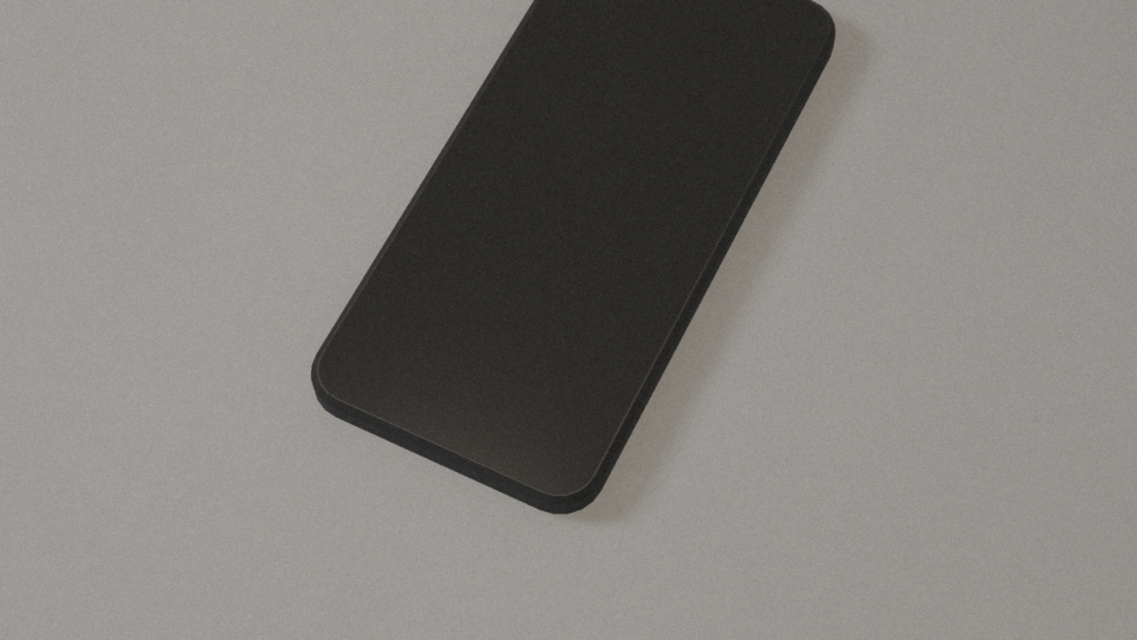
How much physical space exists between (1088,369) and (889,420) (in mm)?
47

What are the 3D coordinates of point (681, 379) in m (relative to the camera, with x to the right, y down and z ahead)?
(0.025, 0.013, 0.467)

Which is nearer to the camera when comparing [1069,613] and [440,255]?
[1069,613]

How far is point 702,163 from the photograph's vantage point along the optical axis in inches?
19.05

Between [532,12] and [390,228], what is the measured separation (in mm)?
65

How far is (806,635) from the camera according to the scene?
439 millimetres

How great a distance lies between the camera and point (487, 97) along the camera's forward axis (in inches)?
19.43

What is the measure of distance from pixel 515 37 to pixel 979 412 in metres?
0.142

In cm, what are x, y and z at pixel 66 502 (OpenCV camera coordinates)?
(-11.0, 4.0, 45.6)

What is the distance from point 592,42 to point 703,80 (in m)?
0.029

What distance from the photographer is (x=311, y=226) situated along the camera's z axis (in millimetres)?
488

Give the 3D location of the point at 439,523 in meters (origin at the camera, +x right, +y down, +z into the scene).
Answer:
(-0.028, 0.044, 0.452)

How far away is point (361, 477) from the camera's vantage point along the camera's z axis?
0.458 m

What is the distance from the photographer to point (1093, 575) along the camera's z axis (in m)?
0.444

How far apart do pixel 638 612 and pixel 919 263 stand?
0.107 metres

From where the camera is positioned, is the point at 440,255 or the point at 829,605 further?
the point at 440,255

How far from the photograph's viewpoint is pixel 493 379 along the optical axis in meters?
0.459

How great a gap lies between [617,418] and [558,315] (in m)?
0.029

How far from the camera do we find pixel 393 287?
0.470m

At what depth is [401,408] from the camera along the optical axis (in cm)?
45.6
